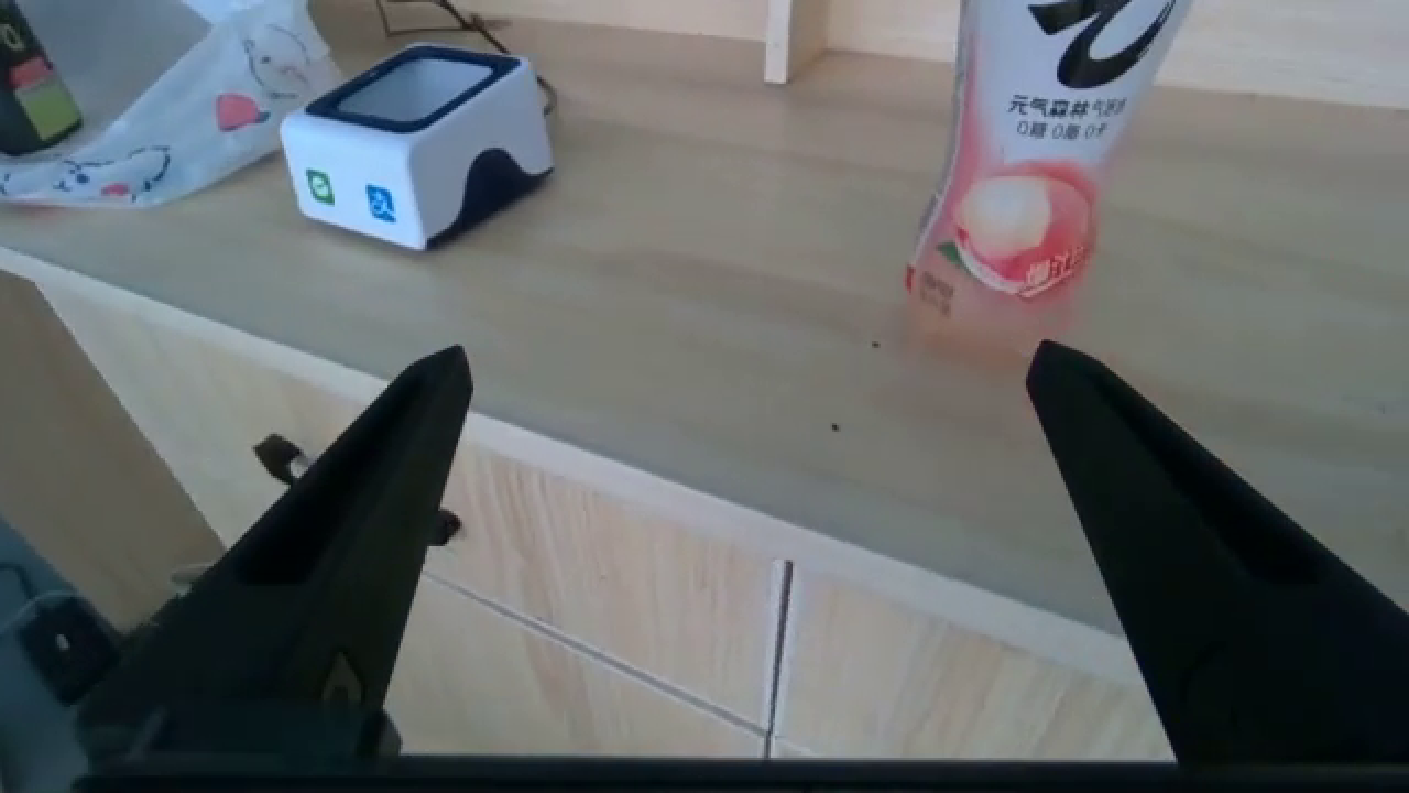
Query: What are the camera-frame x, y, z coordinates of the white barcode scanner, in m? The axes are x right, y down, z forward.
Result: (-0.135, -0.119, 0.341)
